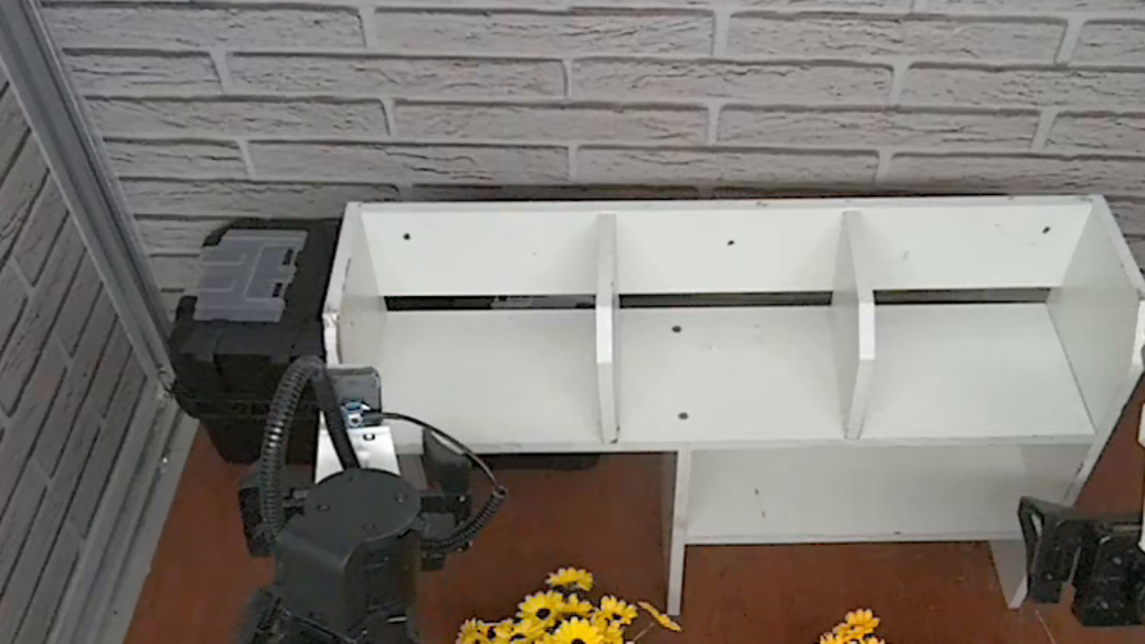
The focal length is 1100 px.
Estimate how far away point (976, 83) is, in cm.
101.8
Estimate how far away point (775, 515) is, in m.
0.948
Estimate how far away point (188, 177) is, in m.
1.109
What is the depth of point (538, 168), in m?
1.099
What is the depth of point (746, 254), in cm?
86.3
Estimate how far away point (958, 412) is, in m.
0.857
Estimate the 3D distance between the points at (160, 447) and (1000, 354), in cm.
86.1
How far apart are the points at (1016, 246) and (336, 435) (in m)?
0.563
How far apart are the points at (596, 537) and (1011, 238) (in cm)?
47.2
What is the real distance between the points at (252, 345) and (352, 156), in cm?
21.7
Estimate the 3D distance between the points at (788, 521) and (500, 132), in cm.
46.8
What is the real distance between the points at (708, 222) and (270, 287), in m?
0.449
